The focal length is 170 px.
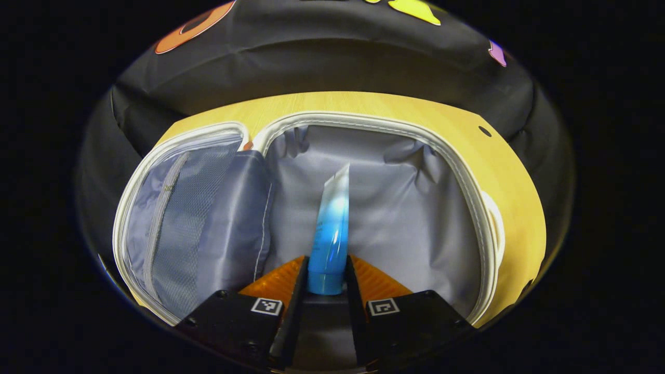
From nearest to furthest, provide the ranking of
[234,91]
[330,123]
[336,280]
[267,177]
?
[336,280], [267,177], [330,123], [234,91]

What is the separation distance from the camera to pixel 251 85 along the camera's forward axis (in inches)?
11.83

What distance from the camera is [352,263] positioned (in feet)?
0.396

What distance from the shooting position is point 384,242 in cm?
15.5

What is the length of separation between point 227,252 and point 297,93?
41.6cm

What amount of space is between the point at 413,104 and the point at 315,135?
33.6 cm

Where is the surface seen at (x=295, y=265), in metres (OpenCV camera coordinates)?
(-0.028, 0.069, 0.120)

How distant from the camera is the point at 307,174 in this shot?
7.42 inches

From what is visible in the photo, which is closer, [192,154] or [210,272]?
[210,272]

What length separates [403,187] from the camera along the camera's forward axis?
0.185 meters

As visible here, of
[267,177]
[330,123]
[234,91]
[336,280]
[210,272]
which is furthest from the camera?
[234,91]

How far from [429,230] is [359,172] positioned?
0.372ft

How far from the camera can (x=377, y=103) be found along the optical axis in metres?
0.330

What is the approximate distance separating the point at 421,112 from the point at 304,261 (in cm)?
42.5

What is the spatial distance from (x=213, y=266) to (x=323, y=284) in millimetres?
79

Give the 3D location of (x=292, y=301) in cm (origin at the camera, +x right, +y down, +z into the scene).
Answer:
(-2.1, 6.9, 7.0)

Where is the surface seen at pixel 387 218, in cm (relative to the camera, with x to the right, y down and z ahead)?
(6.1, 3.5, 16.8)

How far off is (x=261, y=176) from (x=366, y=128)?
4.75 inches

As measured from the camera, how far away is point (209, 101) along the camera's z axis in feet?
0.983

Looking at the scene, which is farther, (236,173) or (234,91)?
(234,91)

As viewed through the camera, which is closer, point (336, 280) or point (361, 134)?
point (336, 280)

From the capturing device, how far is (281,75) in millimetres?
292

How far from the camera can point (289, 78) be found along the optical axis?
305 millimetres
